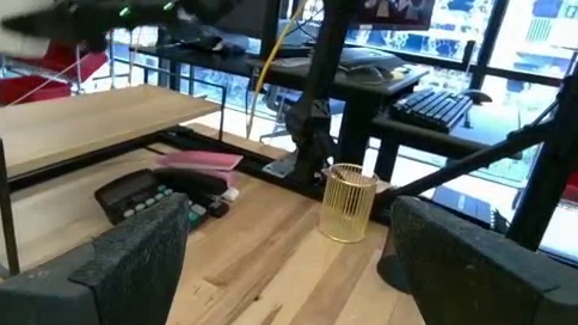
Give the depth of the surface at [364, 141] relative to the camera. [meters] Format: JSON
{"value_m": 1.096}
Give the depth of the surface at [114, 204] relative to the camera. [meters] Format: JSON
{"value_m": 0.545}
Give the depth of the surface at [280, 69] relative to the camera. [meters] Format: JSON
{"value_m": 1.160}
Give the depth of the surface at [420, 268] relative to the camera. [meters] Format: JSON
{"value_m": 0.092}
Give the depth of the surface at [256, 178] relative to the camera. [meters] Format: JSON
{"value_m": 0.789}
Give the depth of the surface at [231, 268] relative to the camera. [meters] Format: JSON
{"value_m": 0.525}
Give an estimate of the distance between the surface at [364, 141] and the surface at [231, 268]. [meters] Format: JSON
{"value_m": 0.671}
